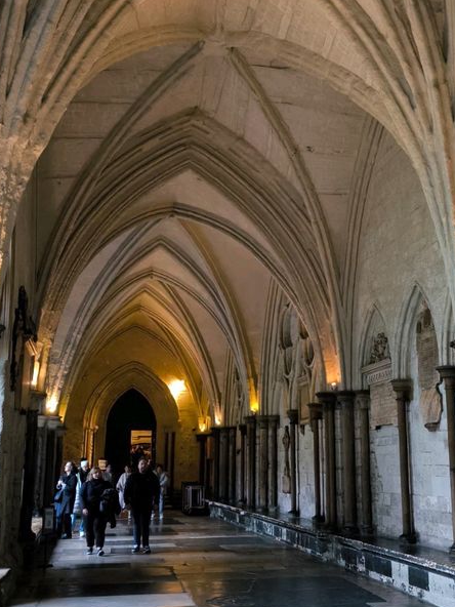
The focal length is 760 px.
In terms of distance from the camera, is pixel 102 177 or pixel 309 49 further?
pixel 102 177

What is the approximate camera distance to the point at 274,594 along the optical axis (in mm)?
7423

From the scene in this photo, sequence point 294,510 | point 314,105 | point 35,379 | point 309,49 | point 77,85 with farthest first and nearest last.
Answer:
point 294,510 > point 35,379 > point 314,105 > point 309,49 > point 77,85

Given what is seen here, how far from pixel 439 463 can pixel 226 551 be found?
3.99 meters

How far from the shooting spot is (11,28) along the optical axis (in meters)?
6.12

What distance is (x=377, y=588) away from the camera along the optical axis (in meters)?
7.88

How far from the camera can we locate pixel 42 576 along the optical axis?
343 inches

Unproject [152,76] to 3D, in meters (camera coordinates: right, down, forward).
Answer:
(-1.00, -3.02, 10.03)

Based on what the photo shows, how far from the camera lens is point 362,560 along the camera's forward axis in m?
8.92

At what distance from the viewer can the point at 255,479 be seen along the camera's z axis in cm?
1787

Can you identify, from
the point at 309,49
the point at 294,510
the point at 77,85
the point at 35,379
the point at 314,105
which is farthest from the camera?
the point at 294,510

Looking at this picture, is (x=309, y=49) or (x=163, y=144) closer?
(x=309, y=49)

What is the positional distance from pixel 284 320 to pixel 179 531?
190 inches

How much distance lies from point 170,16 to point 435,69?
10.5ft

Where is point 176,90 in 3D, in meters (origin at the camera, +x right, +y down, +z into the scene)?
(-0.71, -2.99, 10.59)

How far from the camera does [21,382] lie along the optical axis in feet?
29.7

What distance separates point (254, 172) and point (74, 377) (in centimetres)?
934

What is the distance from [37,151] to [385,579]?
5.69m

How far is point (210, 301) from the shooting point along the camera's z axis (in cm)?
1775

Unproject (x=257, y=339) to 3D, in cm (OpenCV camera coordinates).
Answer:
(71, 84, 1753)

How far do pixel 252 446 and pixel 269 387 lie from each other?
5.95 feet

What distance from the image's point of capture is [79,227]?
38.2 ft
